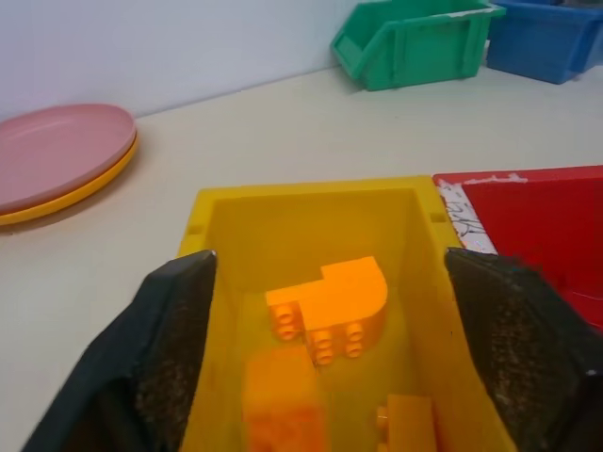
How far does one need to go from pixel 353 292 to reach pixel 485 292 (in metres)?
0.119

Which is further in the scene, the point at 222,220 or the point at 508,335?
the point at 222,220

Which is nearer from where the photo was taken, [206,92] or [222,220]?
[222,220]

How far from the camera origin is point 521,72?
515 mm

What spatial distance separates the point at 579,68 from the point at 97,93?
0.634 m

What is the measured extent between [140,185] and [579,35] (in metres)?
0.536

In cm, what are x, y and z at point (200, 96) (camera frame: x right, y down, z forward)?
(-14.8, -19.1, 54.3)

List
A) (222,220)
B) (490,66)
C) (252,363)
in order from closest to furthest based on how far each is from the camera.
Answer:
(252,363) < (222,220) < (490,66)

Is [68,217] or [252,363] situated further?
[68,217]

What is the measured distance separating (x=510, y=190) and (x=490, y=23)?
430 mm

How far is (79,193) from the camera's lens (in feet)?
1.094

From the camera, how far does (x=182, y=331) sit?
7.2cm

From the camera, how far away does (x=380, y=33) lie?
45.5 centimetres

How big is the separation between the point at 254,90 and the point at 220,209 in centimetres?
38.5

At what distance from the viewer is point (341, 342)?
0.194 metres

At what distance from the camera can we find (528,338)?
65 millimetres

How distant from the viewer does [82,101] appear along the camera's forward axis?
482 mm

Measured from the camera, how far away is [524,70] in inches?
20.13

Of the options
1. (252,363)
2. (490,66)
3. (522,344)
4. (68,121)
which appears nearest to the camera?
(522,344)

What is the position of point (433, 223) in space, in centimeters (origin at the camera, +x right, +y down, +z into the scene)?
(6.0, -0.1, 17.0)

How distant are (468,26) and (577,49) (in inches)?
5.44

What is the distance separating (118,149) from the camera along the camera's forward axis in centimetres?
36.2

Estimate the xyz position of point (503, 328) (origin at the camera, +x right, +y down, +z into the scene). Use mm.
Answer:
(39, 20, 72)
